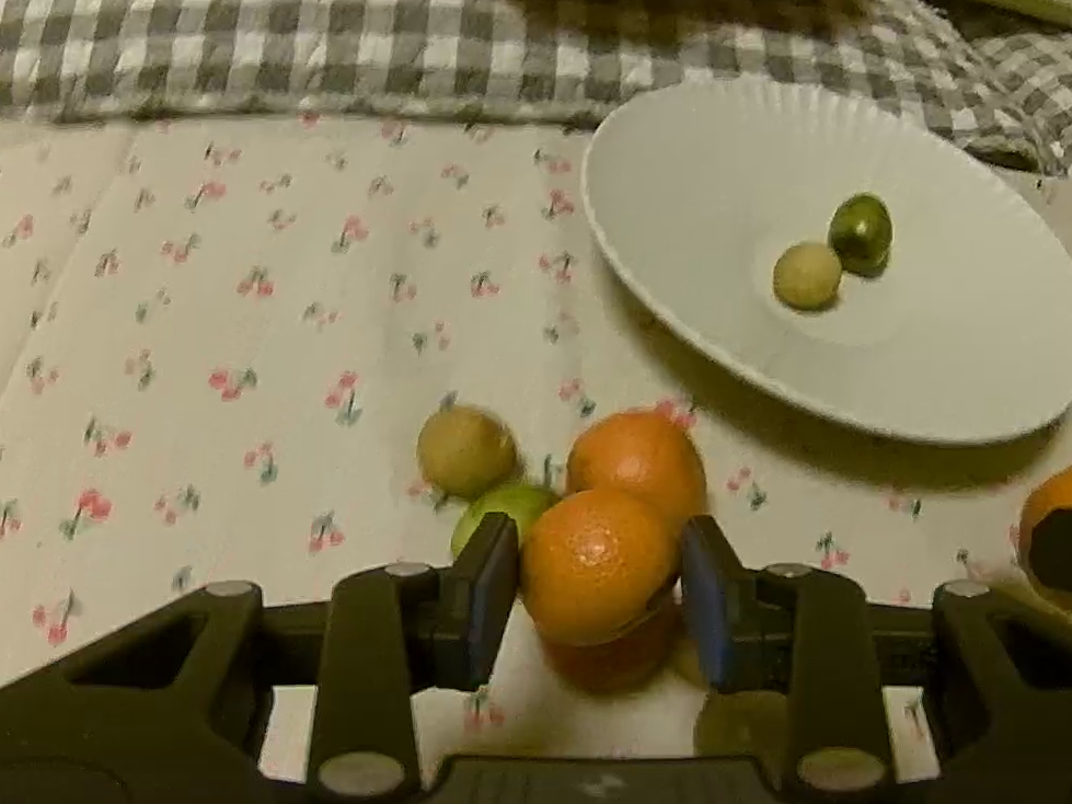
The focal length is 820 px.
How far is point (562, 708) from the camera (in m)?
0.20
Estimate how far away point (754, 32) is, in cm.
40.2
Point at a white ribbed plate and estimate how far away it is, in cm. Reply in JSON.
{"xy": [967, 344], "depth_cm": 30.0}
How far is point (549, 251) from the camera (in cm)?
31.5
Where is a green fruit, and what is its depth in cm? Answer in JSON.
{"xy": [863, 220], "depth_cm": 32.3}
